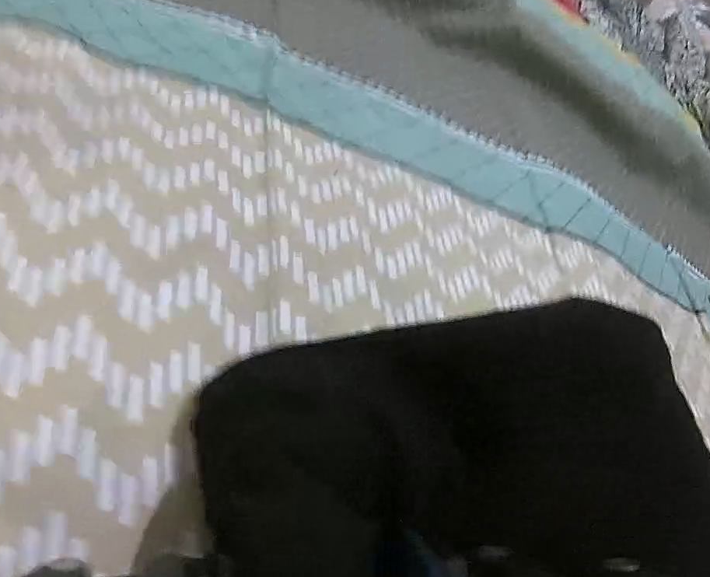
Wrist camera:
Point column 26, row 232 and point column 27, row 366: which is further from the camera?
Point column 26, row 232.
Point column 649, row 167 and point column 576, row 152: which is further from the camera?
Point column 649, row 167.
Point column 682, row 232 and point column 54, row 372: which is further from the camera?
Point column 682, row 232.
How far is point column 54, row 372 away from point column 576, row 152 in centimetres? Round it. Don't use digits.
Fifty-three centimetres.
Estimate the distance between the camera and point column 607, row 8. I need it in centimetres. Round it. Don't use digits.
Ninety-nine centimetres.
